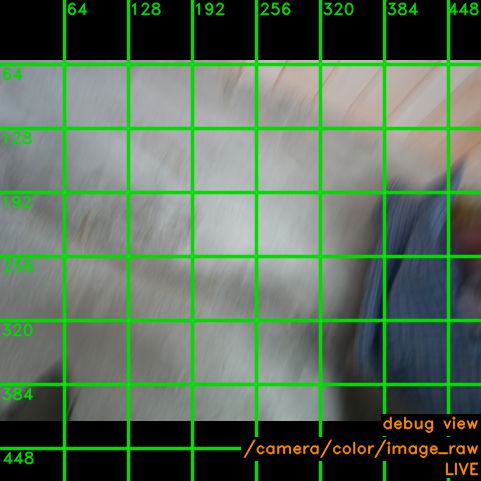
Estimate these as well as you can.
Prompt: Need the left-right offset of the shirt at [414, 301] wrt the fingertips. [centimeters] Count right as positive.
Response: 16.9

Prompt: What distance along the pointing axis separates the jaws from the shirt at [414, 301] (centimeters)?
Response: 10.6

